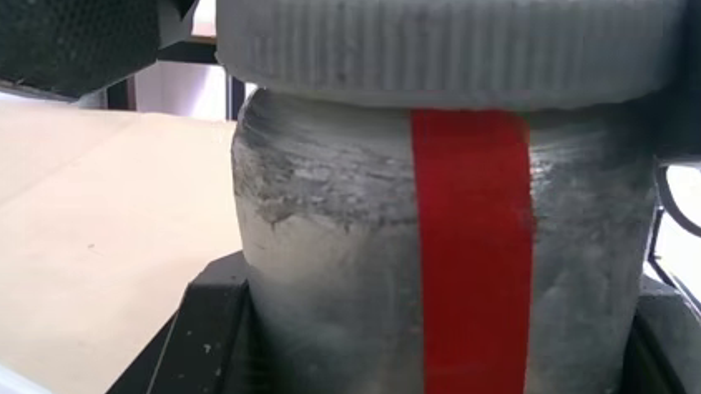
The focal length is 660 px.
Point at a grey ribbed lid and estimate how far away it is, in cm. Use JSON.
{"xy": [367, 35], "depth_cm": 5.6}
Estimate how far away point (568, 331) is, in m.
0.064
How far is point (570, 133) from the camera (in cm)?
6.0
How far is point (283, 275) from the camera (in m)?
0.068
